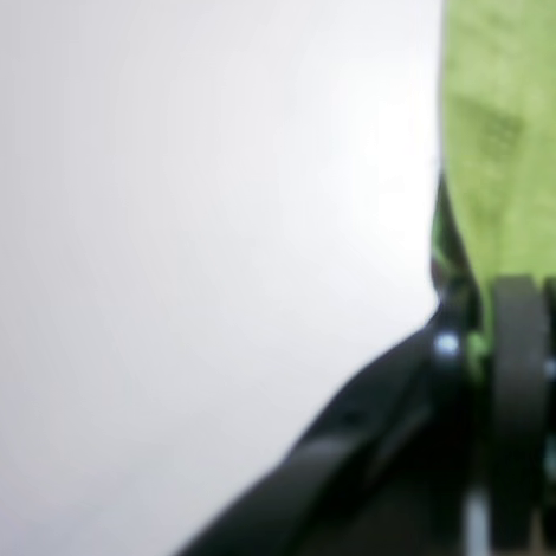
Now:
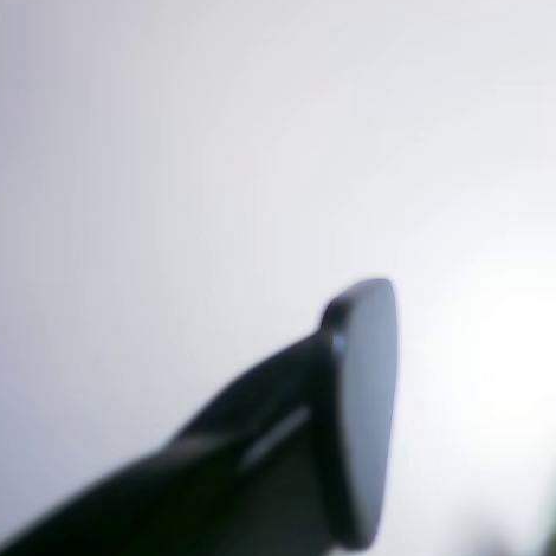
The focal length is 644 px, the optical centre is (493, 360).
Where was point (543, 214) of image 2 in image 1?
out of view
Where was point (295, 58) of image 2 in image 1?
out of view
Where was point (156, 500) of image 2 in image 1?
on the gripper
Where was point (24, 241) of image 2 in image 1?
out of view
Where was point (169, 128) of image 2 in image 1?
out of view
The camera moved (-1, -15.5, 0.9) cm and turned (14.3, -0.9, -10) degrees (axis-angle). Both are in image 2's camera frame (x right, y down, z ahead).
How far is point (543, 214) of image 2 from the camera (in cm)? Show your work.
Same point in image 1: out of view, so can't triangulate
Depth: about 23.5 cm
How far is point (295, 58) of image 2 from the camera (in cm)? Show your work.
Same point in image 1: out of view, so can't triangulate
Depth: about 26.7 cm
